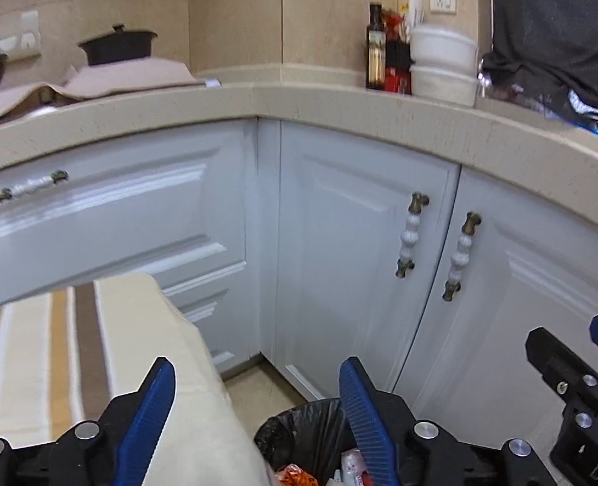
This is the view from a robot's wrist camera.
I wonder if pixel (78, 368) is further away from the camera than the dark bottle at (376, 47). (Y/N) N.
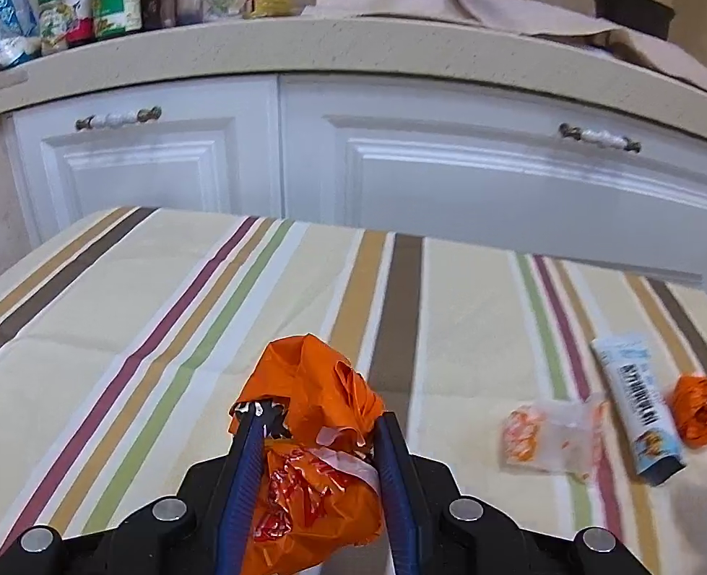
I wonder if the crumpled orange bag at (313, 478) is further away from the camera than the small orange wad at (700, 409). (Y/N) N.
